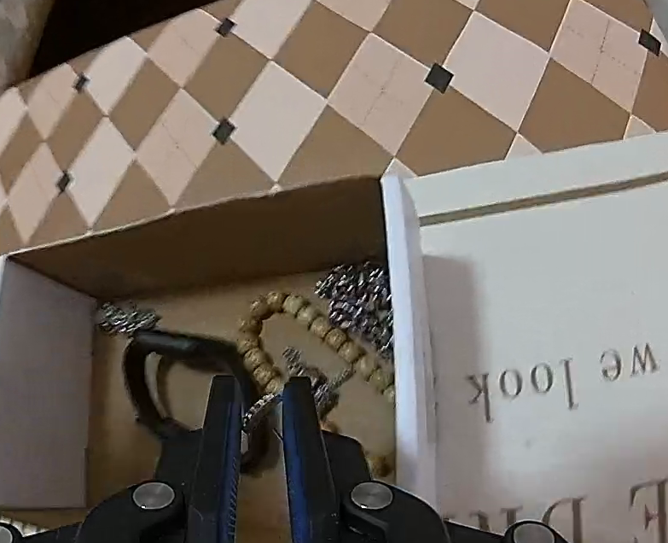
farthest of the white box seen at [589, 328] and the spot at pixel [232, 295]	the spot at pixel [232, 295]
distance from camera to the diamond-patterned table seen at [350, 63]	269 mm
closest between the spot at pixel [275, 277] and the spot at pixel [506, 417]	the spot at pixel [506, 417]
the spot at pixel [464, 33] distance to camera	254 mm
